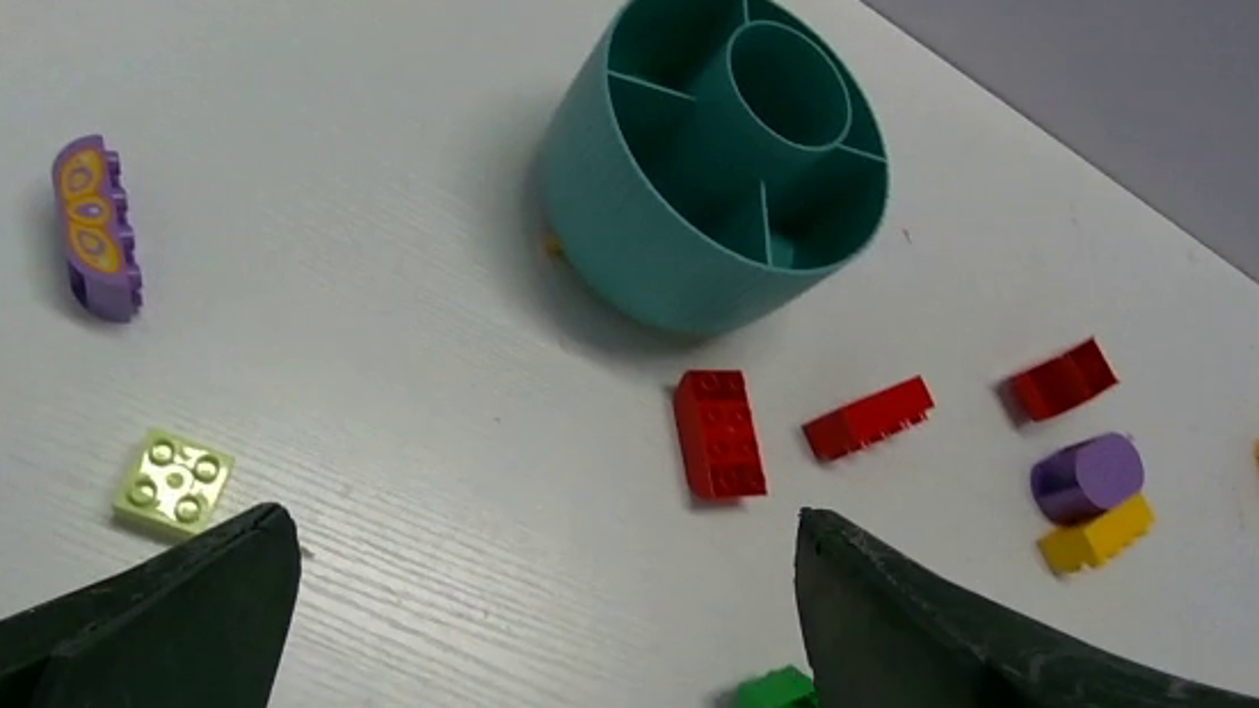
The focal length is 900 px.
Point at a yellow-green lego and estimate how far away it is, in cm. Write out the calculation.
Position in the image: (172, 487)
Opposite edges: (153, 530), (191, 442)
Apparent size = sqrt((191 - 153)^2 + (530 - 442)^2) = 96 px
Actual size ≈ 3.4 cm
Distance = focal length * actual size / apparent size = 900 * 3.4 / 96 = 31.9 cm
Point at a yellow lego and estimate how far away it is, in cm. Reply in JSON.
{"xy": [1072, 549], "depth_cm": 50.3}
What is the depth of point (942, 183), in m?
0.58
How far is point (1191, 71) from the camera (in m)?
0.59
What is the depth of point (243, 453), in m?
0.35
